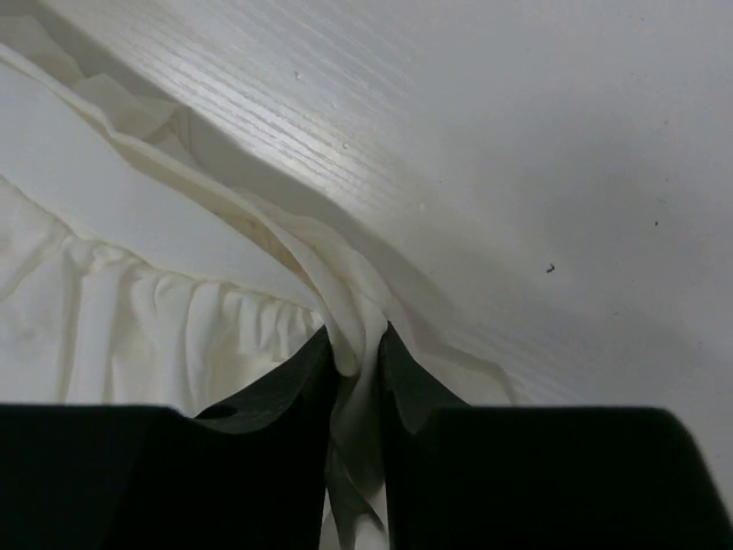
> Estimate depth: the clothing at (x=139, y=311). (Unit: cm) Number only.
15.5
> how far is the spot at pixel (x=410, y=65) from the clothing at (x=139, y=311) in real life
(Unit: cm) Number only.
12.5
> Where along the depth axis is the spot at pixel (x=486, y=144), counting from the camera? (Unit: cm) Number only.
15.4
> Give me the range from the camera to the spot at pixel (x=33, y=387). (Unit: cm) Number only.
16.5
